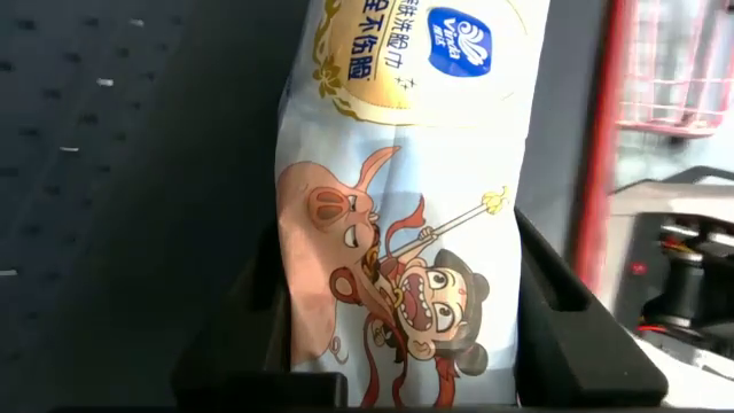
Q: Please compute the straight-line distance between the surface at 672,304 and the surface at 567,47. Measure in millimeters.
A: 768
Q: Which one is more distant from the lens: the surface at 672,304 or the surface at 30,45?
A: surface at 672,304
Q: Give me the range from the camera to the surface at 270,45. Measure in millimeters.
A: 267
Q: What's the depth to the surface at 98,191? Measure in millimeters.
A: 243
Q: From where this photo was taken, how far away is the surface at 210,166? Measure in millimeters.
A: 252
Q: How far is the surface at 70,279 from where the picture was taken? Measure in millimeters.
A: 237
Q: Checking: how far is the surface at 98,191 from the surface at 210,166? Measure in millimeters.
A: 73
Q: Tell me the distance from the viewpoint to the surface at 567,47. Measure in millimeters.
A: 219
